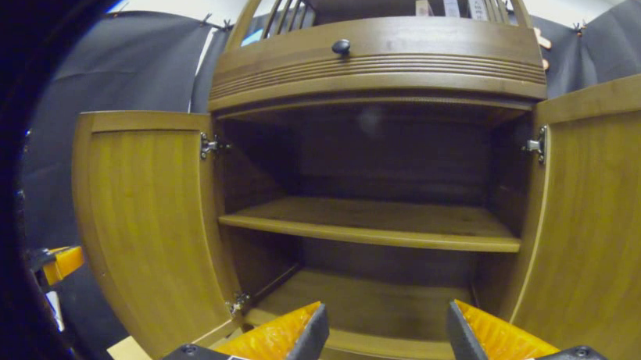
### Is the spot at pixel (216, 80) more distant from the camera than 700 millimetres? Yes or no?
no

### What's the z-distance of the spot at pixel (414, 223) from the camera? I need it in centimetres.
40.8 centimetres

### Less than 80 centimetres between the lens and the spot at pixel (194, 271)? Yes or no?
yes

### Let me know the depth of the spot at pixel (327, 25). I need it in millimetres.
355 millimetres

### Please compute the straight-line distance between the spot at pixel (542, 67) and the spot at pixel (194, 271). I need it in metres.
0.695 metres

